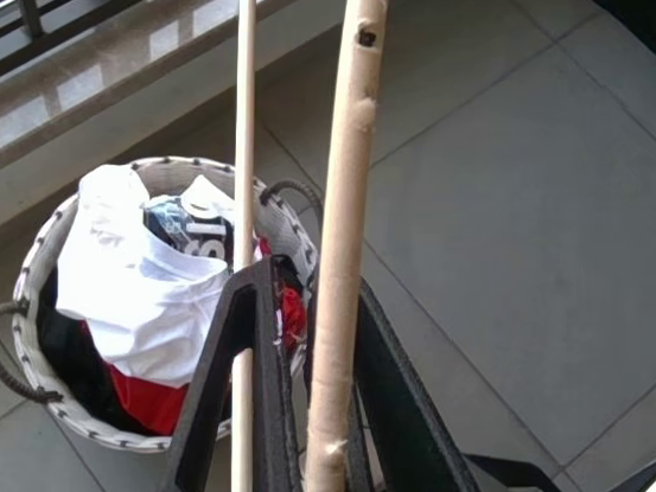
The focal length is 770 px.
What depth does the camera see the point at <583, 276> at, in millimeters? 1415 mm
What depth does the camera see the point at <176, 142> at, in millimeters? 1356 mm
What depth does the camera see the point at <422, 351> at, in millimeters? 1299 mm
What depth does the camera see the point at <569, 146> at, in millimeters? 1513 mm
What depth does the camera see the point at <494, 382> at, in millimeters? 1305 mm
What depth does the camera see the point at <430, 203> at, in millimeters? 1409 mm
